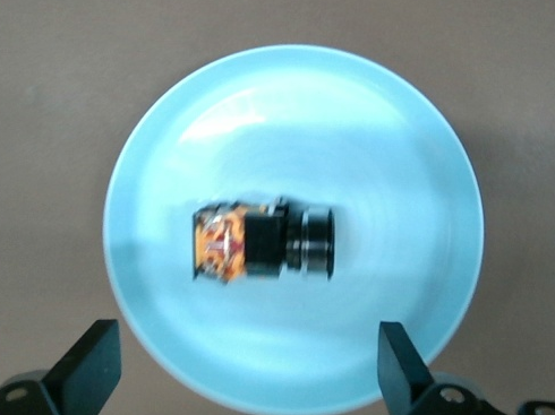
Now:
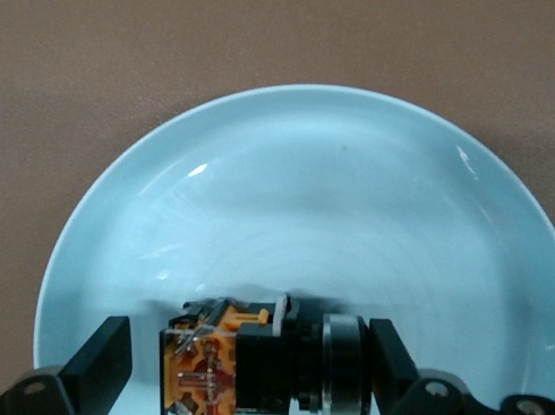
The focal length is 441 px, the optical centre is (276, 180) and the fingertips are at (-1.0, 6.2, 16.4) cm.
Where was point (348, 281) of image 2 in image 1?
[323, 187]
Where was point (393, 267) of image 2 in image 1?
[355, 178]
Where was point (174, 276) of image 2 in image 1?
[202, 181]
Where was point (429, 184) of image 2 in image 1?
[383, 119]
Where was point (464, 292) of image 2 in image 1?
[405, 194]
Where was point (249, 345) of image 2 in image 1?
[252, 223]
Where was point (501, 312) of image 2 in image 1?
[431, 206]
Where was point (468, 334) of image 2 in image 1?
[407, 223]
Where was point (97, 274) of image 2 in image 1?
[148, 178]
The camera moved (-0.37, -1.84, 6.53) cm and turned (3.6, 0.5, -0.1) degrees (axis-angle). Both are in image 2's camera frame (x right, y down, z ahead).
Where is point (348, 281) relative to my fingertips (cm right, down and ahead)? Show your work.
Same point in image 1: (323, 187)
Lens distortion: small
Corrected for the turn = (323, 187) rotated by (-3.6, -0.5, 0.1) degrees = (319, 215)
Disparity in y = 215 - 281 = -66 px
Pixels from centre = 215 - 180 = 35 px
Depth = (focal length * move down - pixels from centre * move ahead) / disparity = (441 * (-1.84) - 35 * 6.53) / (-66) = (-811.44 - 228.55) / (-66) = -1039.99 / (-66) = 15.8 cm
Right of the camera = (x - centre x) * depth / focal length = (348 - 276) * 15.8 / 441 = 2.6 cm
Down from the camera = (y - centre y) * depth / focal length = (281 - 180) * 15.8 / 441 = 3.6 cm
From the fingertips = (right, down, depth) - fingertips = (2.6, 3.6, 15.8) - (-1.0, 6.2, 16.4) = (3.6, -2.6, -0.6) cm
Between the fingers? no
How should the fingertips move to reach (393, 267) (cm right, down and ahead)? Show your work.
Same point in image 1: (355, 178)
Lens distortion: small
Corrected for the turn = (355, 178) rotated by (-3.6, -0.5, 0.1) degrees = (351, 206)
Disparity in y = 206 - 267 = -61 px
Pixels from centre = 206 - 180 = 26 px
Depth = (focal length * move down - pixels from centre * move ahead) / disparity = (441 * (-1.84) - 26 * 6.53) / (-61) = (-811.44 - 169.78) / (-61) = -981.22 / (-61) = 16.1 cm
Right of the camera = (x - centre x) * depth / focal length = (393 - 276) * 16.1 / 441 = 4.3 cm
Down from the camera = (y - centre y) * depth / focal length = (267 - 180) * 16.1 / 441 = 3.2 cm
From the fingertips = (right, down, depth) - fingertips = (4.3, 3.2, 16.1) - (-1.0, 6.2, 16.4) = (5.3, -3.0, -0.3) cm
Between the fingers? no
